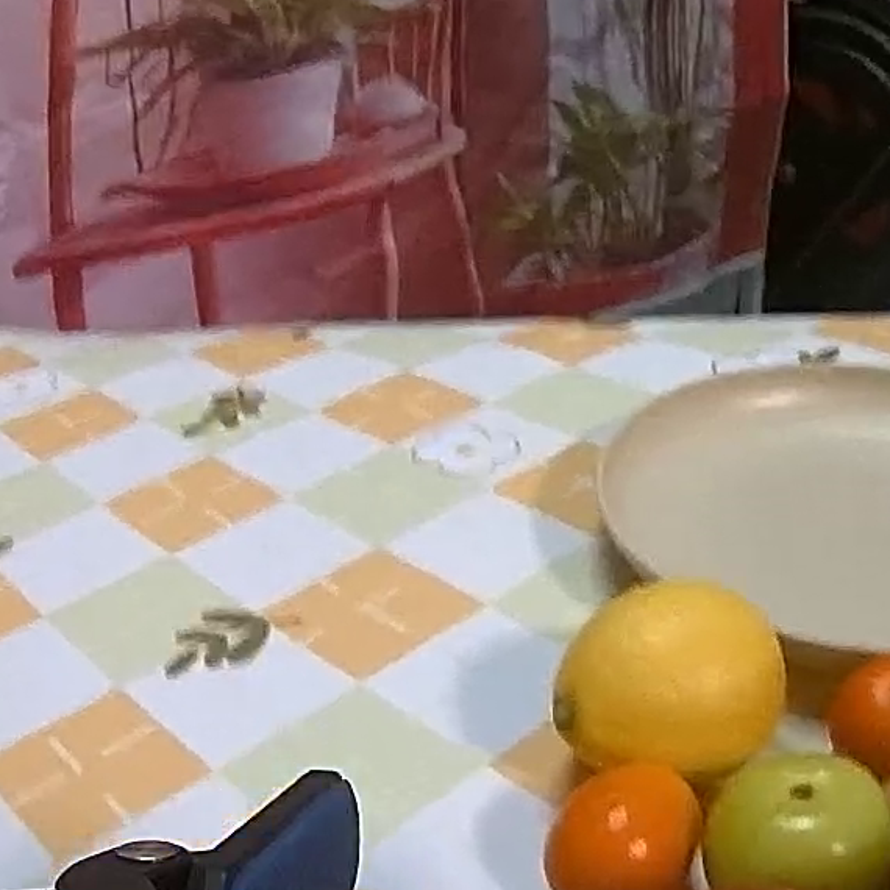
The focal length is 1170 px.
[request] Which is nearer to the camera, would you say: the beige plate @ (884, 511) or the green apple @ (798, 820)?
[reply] green apple
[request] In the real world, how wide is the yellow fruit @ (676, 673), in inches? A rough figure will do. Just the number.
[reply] 2
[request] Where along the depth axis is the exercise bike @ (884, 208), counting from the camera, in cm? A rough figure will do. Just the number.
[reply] 148
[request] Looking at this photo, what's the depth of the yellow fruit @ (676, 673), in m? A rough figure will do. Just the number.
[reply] 0.29
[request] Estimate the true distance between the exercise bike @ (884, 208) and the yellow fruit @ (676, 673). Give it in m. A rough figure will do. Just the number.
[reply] 1.32
